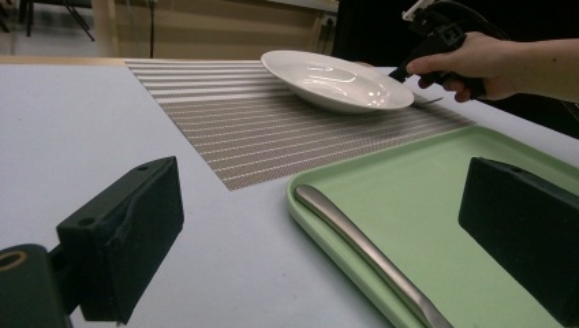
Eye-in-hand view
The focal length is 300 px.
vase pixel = not in view
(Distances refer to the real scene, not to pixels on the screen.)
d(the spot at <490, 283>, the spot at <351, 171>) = 12.6 cm
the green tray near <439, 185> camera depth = 27.8 cm
